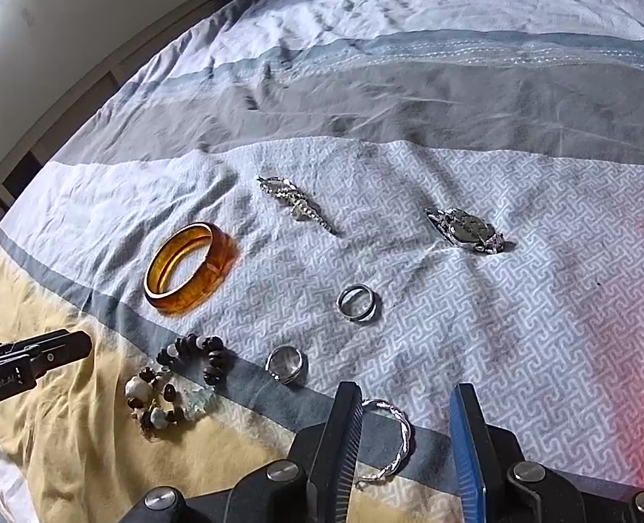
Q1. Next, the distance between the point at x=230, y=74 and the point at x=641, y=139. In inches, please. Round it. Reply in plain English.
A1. The real-world distance between the point at x=230, y=74 and the point at x=641, y=139 is approximately 23 inches.

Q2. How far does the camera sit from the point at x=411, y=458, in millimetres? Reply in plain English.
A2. Seen from the camera, the point at x=411, y=458 lies at a depth of 153 millimetres.

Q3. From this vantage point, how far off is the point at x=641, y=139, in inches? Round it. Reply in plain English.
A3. The depth of the point at x=641, y=139 is 8 inches.

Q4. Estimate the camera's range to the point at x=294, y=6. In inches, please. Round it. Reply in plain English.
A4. Relative to the camera, the point at x=294, y=6 sits at a depth of 32 inches.

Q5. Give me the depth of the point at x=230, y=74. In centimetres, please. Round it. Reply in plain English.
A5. Relative to the camera, the point at x=230, y=74 sits at a depth of 59 centimetres.

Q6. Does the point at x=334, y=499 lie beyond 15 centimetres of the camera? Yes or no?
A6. no

